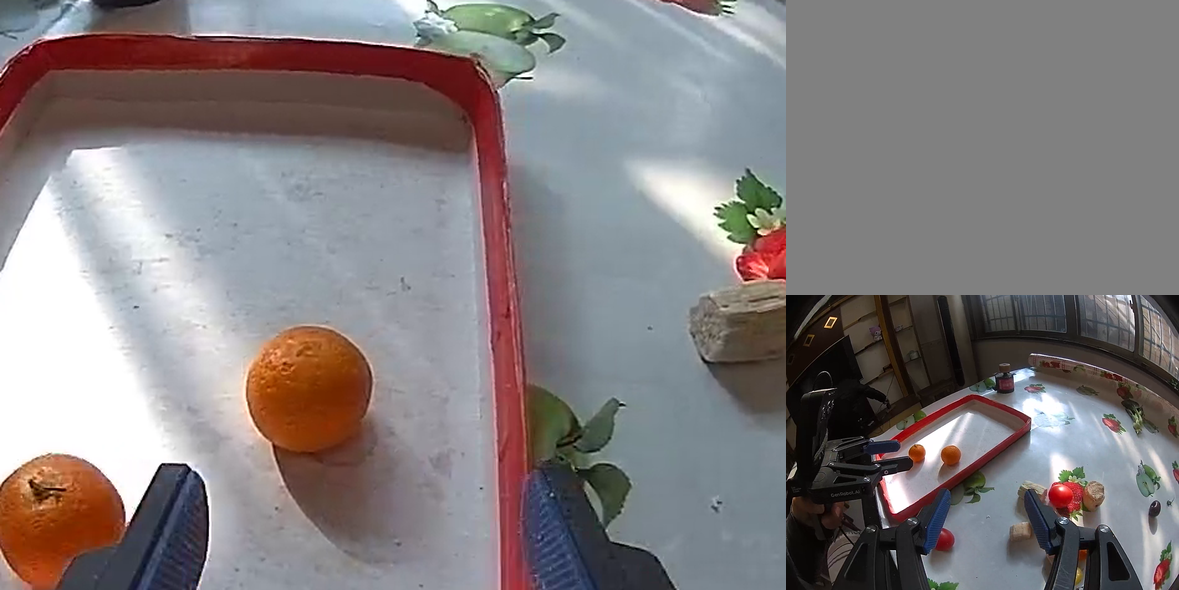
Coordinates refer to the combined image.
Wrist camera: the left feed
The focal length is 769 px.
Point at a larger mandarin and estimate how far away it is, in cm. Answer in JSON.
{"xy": [309, 389], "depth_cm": 20.0}
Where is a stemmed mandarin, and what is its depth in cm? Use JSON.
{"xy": [56, 520], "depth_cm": 16.7}
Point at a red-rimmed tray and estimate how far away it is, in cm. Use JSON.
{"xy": [507, 338], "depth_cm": 21.6}
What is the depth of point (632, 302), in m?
0.26
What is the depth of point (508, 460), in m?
0.20
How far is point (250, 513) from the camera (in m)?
0.20
